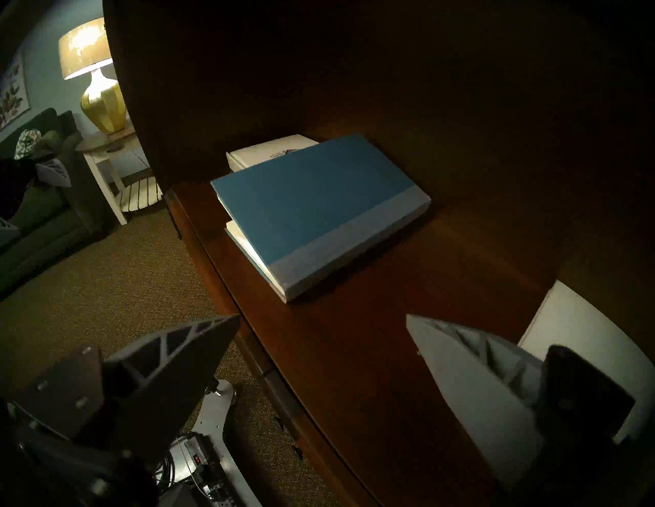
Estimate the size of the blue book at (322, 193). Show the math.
Physical span ≈ 24.5 cm
Endpoints: (240, 248), (383, 154)
Apparent span = √((383 - 240)² + (248 - 154)²) = 171 px
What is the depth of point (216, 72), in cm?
40.4
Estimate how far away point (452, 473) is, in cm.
14.6
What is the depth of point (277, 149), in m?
0.467
